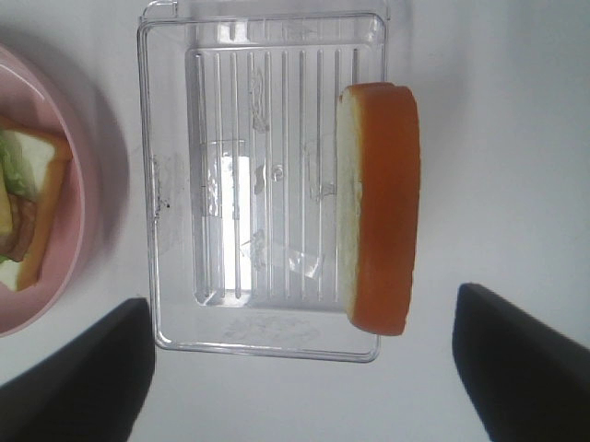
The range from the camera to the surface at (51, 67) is thirty-one centimetres.
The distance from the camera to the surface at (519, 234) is twenty-eight centimetres.
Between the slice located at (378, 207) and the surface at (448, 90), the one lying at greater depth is the surface at (448, 90).
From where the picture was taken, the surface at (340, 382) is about thirty-one centimetres away.
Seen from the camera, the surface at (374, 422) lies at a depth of thirty-one centimetres.
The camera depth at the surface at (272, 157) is thirty centimetres.
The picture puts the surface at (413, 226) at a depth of sixteen centimetres.
